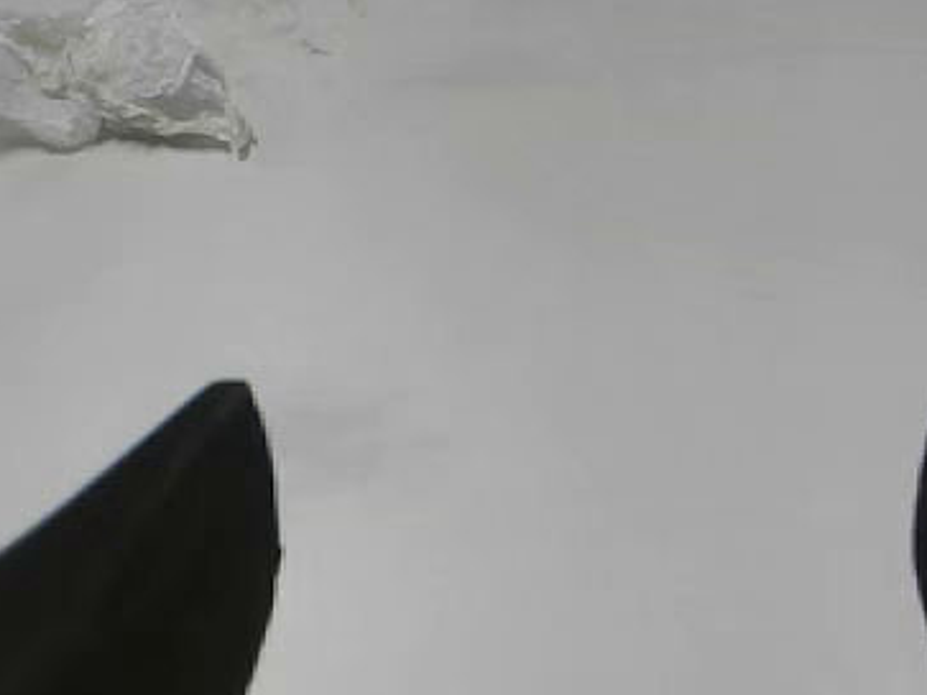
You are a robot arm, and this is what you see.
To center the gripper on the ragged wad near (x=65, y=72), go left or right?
left

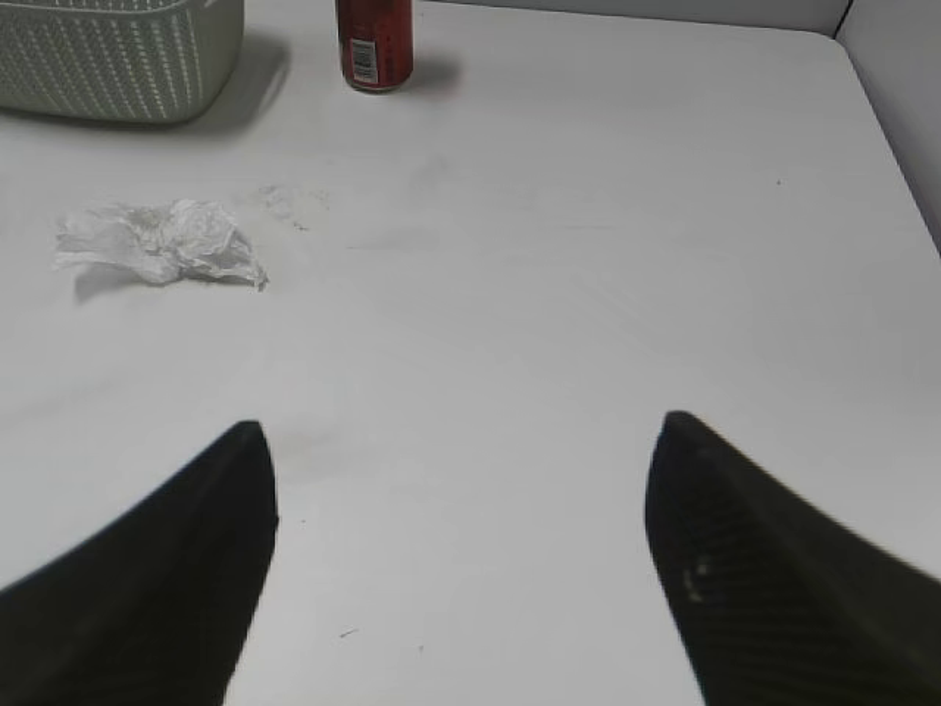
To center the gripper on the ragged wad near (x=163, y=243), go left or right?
left

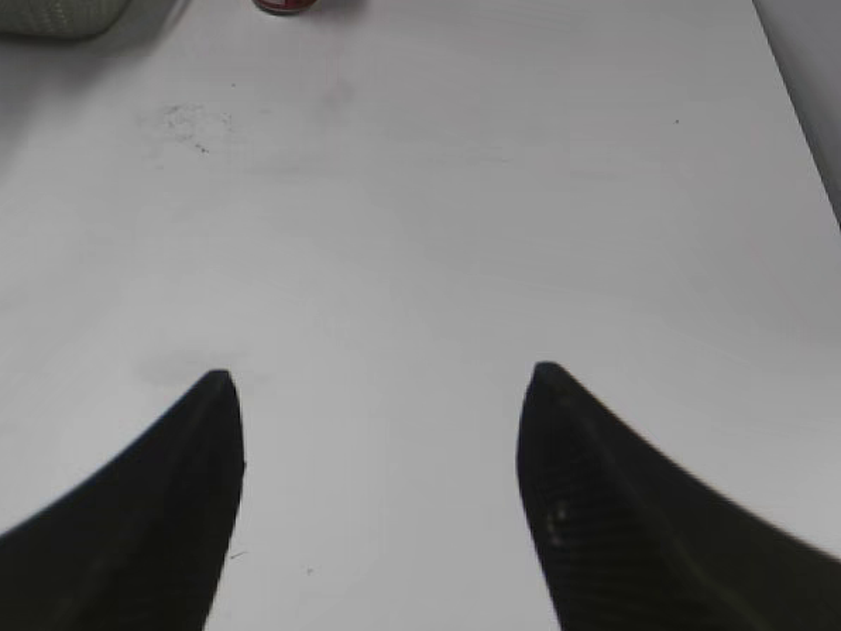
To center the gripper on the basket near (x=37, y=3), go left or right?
left

